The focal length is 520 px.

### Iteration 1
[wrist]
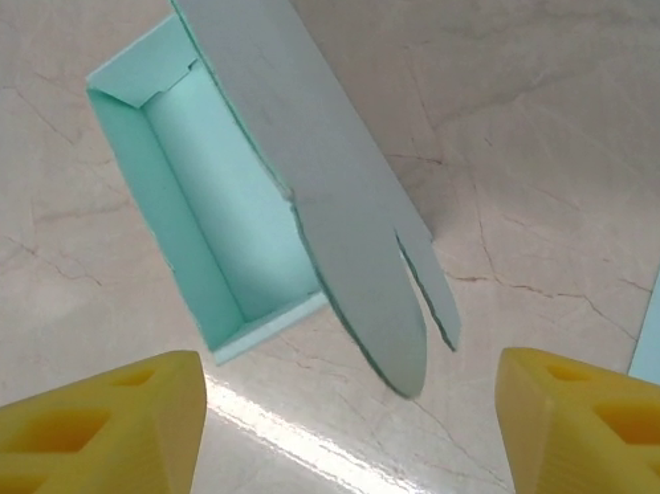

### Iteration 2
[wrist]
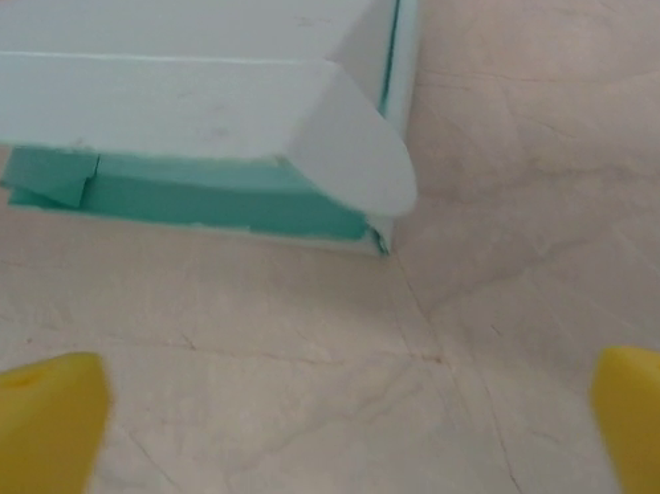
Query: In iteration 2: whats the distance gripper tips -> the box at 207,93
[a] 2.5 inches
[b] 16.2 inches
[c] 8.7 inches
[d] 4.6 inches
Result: a
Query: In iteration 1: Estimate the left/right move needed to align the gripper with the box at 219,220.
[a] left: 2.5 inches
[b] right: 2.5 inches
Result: a
